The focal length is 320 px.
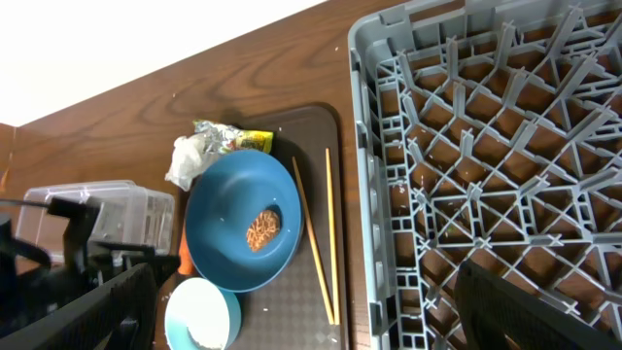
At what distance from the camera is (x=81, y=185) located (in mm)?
564

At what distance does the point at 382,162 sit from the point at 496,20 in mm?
211

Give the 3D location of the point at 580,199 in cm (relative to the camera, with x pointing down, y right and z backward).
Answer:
(2.7, 28.2, -32.3)

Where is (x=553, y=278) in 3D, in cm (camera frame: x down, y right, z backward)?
(10.8, 25.3, -32.2)

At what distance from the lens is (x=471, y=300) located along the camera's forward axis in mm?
88

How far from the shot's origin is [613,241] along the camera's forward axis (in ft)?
0.994

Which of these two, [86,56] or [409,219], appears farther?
[86,56]

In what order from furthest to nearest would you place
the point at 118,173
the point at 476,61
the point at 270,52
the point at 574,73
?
the point at 118,173 → the point at 270,52 → the point at 476,61 → the point at 574,73

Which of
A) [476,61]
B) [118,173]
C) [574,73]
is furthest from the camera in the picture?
[118,173]

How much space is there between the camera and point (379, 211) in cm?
36.3

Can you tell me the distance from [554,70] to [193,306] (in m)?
0.568

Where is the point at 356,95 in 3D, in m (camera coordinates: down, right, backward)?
(-0.088, 0.055, -0.359)

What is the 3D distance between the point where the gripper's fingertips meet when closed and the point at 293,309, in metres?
0.379

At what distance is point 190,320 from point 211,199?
0.190m

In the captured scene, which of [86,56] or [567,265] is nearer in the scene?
[567,265]

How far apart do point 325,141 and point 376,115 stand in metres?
0.086

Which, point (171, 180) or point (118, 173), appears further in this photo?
point (118, 173)

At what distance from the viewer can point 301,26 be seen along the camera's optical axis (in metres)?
0.539

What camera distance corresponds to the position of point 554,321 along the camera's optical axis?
0.203 ft

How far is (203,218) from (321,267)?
0.685 ft

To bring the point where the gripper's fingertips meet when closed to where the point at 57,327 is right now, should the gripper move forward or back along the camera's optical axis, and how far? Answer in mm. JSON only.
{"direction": "back", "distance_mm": 35}

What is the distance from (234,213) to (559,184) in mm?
429

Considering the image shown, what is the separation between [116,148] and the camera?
0.688 meters

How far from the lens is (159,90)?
2.177 ft

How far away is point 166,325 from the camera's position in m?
0.477

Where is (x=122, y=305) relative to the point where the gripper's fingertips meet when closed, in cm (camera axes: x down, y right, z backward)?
(-0.2, -4.6, 1.7)

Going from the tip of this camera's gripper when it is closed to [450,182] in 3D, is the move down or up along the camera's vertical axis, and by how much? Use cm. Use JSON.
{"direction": "up", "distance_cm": 2.4}
